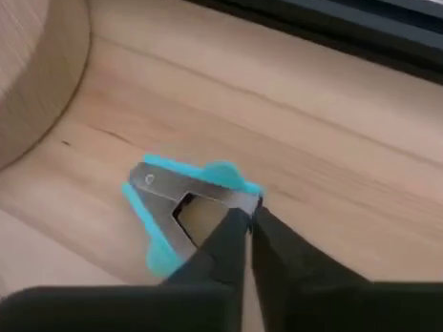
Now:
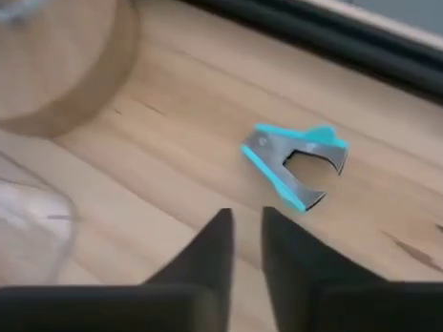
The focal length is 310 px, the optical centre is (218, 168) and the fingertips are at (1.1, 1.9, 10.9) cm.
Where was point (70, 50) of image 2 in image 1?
out of view
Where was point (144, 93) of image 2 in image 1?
[101, 114]
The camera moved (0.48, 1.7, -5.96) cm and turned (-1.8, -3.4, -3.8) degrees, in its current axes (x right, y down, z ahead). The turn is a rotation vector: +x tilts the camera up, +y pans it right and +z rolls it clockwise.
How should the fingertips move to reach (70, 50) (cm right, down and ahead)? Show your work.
Match in image 1: out of view, so can't triangulate
Depth: about 19.4 cm
Right of the camera: about -9.4 cm
Down from the camera: about -7.5 cm
From the fingertips = (right, down, depth) - fingertips = (-9.4, -7.5, 19.4) - (1.1, 1.9, 10.9) = (-10.5, -9.4, 8.5) cm
Is that point where the fingertips would close? no
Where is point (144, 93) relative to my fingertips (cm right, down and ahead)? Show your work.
Match in image 1: (101, 114)
Lens distortion: small
Without the rotation = (101, 114) rotated by (1.8, 3.4, 3.8) degrees = (125, 98)
Disparity in x = 125 - 144 = -19 px
Pixels from centre = 125 - 218 = -93 px
Depth = (focal length * move right - pixels from centre * move ahead) / disparity = (310 * 0.48 - (-93) * (-5.96)) / (-19) = (148.8 - 554.28) / (-19) = -405.48 / (-19) = 21.3 cm
Right of the camera = (x - centre x) * depth / focal length = (144 - 218) * 21.3 / 310 = -5.1 cm
Down from the camera = (y - centre y) * depth / focal length = (93 - 168) * 21.3 / 310 = -5.2 cm
From the fingertips = (right, down, depth) - fingertips = (-5.1, -5.2, 21.3) - (1.1, 1.9, 10.9) = (-6.2, -7.1, 10.4) cm
Is that point where the fingertips would close? no
